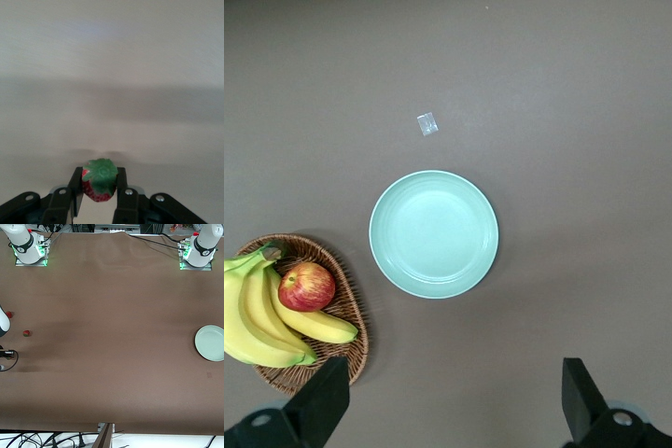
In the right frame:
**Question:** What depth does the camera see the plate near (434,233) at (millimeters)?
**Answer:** 575 millimeters

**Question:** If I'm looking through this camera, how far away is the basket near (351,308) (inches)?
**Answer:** 23.8 inches

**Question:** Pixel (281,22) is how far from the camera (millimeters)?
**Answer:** 566 millimeters

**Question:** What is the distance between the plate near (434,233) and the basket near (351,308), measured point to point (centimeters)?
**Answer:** 18.5 centimeters

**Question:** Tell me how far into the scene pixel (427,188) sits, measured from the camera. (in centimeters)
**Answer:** 56.7 centimeters

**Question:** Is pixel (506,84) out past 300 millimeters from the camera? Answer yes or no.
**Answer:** Yes

